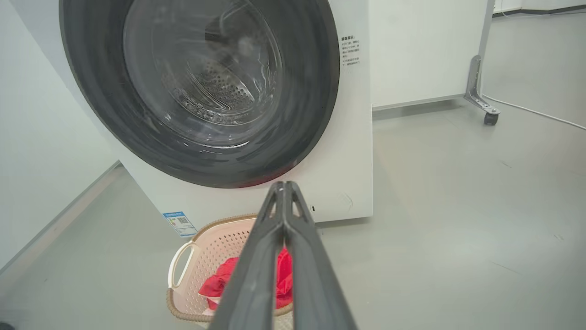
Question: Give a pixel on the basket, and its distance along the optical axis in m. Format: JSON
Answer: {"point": [215, 239], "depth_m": 0.577}

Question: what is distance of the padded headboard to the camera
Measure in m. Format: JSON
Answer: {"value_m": null}

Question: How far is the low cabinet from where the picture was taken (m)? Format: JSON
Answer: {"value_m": null}

